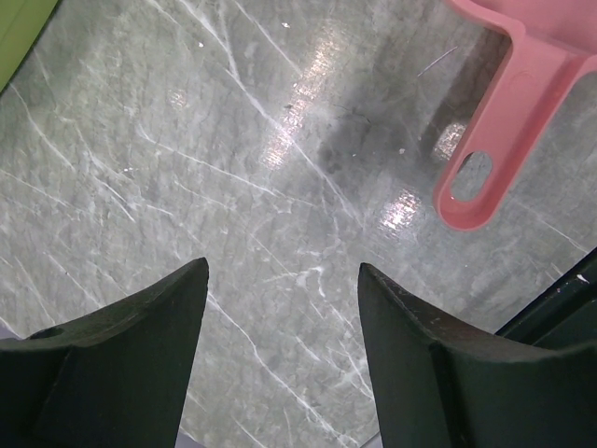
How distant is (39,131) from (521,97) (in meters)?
0.294

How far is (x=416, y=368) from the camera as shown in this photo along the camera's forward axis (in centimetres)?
7.5

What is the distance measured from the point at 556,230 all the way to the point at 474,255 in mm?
44

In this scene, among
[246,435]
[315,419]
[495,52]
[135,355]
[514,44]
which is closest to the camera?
[135,355]

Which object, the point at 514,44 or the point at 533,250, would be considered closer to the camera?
the point at 514,44

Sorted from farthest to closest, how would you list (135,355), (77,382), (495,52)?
(495,52), (135,355), (77,382)

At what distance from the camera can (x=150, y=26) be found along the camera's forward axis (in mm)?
204

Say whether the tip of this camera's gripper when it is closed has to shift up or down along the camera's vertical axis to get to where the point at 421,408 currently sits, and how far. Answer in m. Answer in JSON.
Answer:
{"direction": "down", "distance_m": 0.019}

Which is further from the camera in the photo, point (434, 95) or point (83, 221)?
point (83, 221)

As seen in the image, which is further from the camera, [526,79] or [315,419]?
[315,419]

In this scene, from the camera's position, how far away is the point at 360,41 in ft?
0.598

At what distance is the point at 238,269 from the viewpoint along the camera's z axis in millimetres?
263

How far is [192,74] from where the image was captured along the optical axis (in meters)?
0.210

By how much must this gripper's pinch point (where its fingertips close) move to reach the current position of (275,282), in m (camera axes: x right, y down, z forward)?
(-0.009, 0.022, 0.110)

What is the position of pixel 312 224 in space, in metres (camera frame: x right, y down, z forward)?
(0.010, -0.001, 0.233)

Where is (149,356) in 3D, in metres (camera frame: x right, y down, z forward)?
(-0.037, 0.033, 0.092)

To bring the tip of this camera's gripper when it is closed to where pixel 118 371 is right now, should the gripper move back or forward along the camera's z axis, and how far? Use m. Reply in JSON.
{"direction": "back", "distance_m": 0.073}

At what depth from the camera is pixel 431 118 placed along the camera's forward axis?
18.9 centimetres

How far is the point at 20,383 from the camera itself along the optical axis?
5.1 centimetres

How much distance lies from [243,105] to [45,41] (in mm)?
134

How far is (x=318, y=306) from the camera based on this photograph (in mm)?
260

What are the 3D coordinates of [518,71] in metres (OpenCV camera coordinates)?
(0.090, -0.063, 0.147)

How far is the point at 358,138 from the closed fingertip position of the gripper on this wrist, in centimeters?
9.4

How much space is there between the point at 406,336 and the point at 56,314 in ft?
1.194

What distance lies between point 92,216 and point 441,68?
25.7 cm

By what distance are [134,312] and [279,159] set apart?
146 millimetres

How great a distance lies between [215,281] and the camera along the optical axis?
0.273 m
